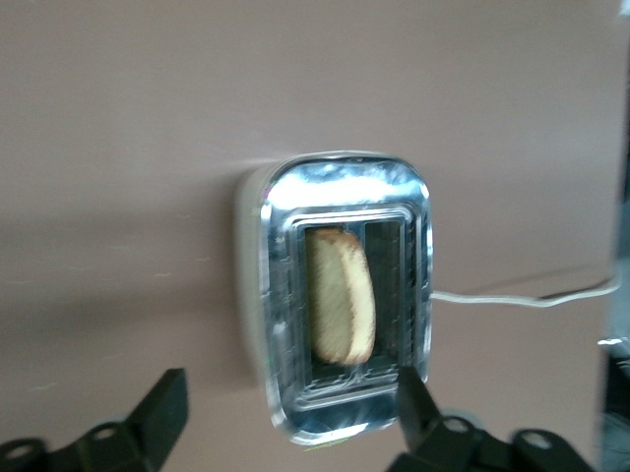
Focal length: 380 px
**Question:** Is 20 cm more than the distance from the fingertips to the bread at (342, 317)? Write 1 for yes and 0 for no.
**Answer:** 1

